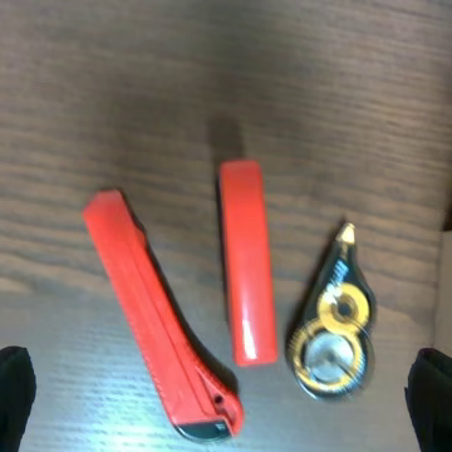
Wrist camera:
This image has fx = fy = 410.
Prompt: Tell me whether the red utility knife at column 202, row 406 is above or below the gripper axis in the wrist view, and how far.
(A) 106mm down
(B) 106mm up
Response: A

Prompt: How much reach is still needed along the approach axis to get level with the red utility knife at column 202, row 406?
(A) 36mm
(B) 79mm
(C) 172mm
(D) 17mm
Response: B

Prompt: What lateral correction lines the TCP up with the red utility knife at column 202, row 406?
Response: 7mm left

